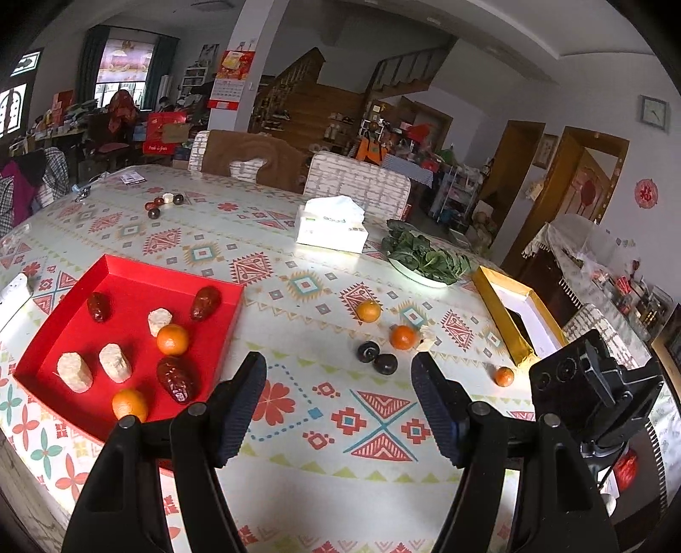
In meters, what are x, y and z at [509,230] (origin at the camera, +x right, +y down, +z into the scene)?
(2.075, -0.694, 2.668)

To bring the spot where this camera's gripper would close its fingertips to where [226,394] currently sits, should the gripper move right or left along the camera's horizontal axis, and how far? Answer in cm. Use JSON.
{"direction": "left", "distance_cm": 3.9}

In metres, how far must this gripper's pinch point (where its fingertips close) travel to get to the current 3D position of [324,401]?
0.157

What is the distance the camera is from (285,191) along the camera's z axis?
0.752m

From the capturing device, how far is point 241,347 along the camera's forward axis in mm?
282

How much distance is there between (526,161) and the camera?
2.466m

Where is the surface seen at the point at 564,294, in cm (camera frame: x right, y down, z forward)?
(141.9, 4.5, 120.4)

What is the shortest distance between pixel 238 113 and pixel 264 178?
74.15 inches

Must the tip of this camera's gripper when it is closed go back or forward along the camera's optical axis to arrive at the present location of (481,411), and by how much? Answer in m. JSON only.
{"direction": "back", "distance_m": 0.060}

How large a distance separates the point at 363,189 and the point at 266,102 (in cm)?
305.8

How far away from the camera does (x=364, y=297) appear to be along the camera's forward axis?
17.04 inches

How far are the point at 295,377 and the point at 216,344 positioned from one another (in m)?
0.098

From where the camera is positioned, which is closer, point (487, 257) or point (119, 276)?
point (119, 276)

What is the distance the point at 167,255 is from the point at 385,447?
0.419m

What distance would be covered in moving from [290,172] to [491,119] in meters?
4.461

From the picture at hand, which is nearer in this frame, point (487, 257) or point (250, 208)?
point (250, 208)

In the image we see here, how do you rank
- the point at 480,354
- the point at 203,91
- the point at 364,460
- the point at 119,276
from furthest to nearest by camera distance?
the point at 203,91, the point at 480,354, the point at 119,276, the point at 364,460

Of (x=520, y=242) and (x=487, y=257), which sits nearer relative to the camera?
(x=520, y=242)

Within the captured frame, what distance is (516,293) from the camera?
2.127 ft

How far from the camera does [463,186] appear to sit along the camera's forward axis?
3534mm

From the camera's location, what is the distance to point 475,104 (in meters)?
3.334

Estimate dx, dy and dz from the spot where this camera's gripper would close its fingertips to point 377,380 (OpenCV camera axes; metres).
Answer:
(0.046, 0.079, 0.173)

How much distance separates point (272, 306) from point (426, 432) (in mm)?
258

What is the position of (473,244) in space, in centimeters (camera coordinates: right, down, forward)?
(182.1, -58.2, 321.8)

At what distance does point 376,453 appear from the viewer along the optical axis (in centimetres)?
22.3

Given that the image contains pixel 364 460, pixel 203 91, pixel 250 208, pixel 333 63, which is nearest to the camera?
pixel 364 460

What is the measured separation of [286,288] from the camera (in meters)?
0.393
